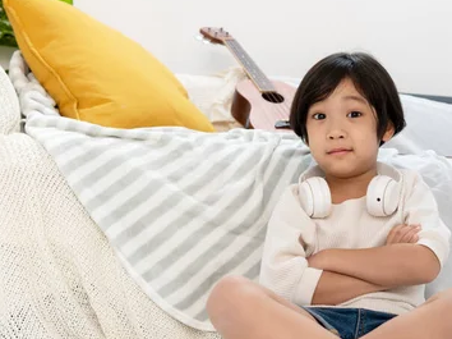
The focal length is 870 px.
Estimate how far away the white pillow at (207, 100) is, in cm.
241.6
